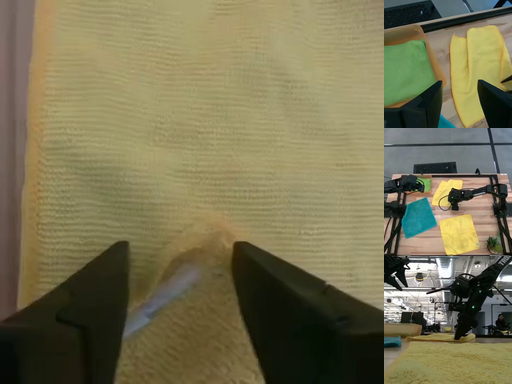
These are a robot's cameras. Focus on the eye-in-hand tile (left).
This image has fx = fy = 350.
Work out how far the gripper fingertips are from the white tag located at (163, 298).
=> 1.5 centimeters
